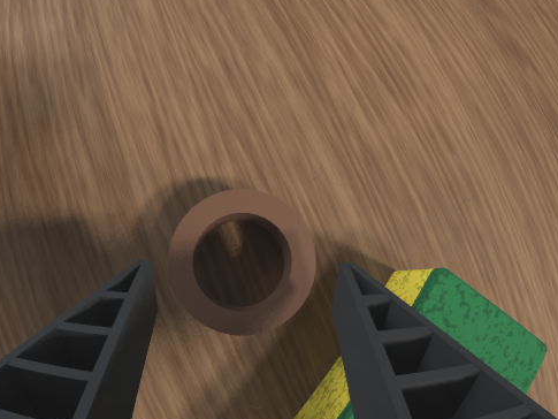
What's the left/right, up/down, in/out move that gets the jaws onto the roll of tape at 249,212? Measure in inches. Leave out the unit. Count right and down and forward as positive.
0.0, -0.3, 1.1
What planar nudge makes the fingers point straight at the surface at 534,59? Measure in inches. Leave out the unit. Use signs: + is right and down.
6.5, -2.6
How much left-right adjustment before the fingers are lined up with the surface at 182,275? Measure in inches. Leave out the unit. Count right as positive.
-0.8
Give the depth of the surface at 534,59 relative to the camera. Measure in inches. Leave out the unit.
6.6
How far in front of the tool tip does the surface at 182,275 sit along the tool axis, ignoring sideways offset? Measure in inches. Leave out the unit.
0.6
